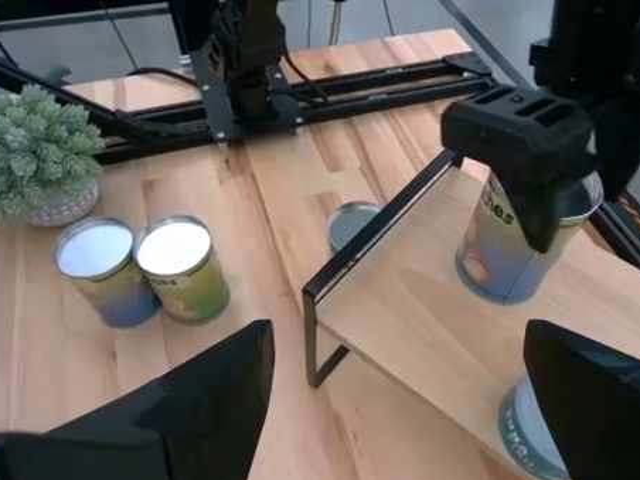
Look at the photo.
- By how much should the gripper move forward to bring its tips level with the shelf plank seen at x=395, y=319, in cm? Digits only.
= 19.4
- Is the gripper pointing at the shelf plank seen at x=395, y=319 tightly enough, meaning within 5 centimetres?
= no
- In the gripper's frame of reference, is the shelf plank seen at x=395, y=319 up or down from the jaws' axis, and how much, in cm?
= 10.0 down
